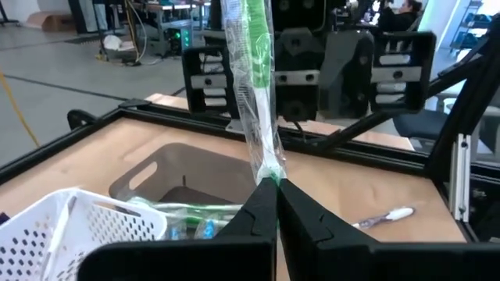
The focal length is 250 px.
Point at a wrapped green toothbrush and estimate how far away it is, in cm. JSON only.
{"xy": [254, 86], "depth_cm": 10.8}
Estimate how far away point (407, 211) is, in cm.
40.9
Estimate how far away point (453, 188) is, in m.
0.43
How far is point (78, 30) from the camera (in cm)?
505.6
